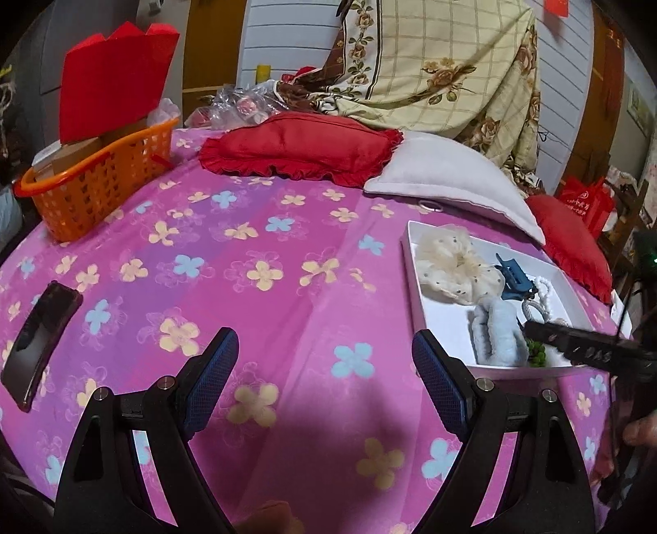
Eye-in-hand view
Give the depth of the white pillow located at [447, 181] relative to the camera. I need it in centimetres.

40.9 centimetres

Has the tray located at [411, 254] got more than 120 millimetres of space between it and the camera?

Yes

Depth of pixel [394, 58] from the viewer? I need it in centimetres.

69.4 centimetres

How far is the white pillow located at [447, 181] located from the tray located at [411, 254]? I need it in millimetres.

241 millimetres

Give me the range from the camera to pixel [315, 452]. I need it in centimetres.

14.0 centimetres

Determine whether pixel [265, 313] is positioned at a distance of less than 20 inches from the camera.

Yes

